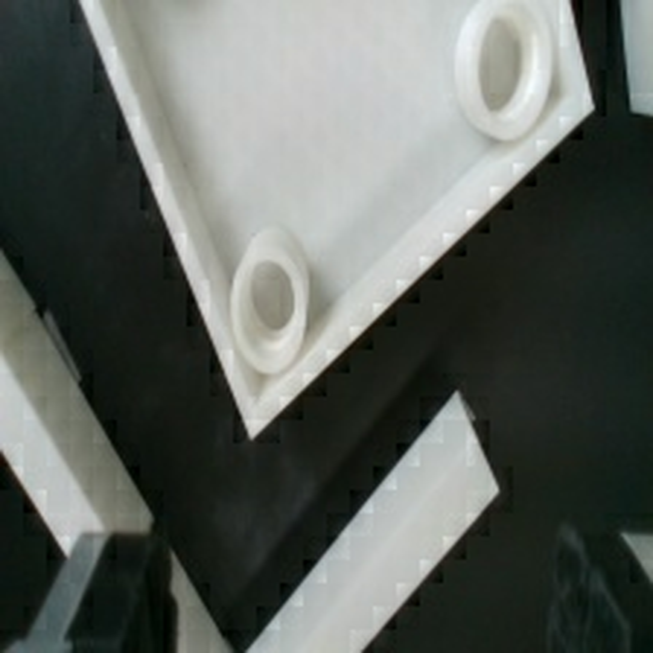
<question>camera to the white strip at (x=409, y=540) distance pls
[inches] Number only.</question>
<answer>8.7</answer>
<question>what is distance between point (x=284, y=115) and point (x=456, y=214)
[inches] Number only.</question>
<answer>3.1</answer>
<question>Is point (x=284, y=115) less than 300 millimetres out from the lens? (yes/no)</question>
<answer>Yes</answer>
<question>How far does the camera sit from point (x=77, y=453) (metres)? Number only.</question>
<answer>0.209</answer>
